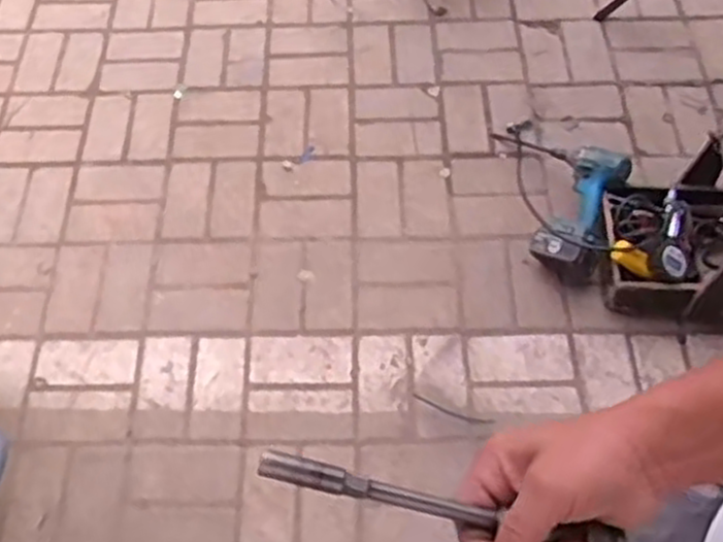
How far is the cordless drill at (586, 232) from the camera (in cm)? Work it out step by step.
Edges: (598, 148), (566, 285)
Real span ~ 26.8 cm
Span in pixels = sqrt((598 - 566)**2 + (285 - 148)**2) = 141 px
Focal length ~ 810 px
Distance from the camera = focal length * real span / span in pixels = 810 * 26.8 / 141 = 154.0 cm
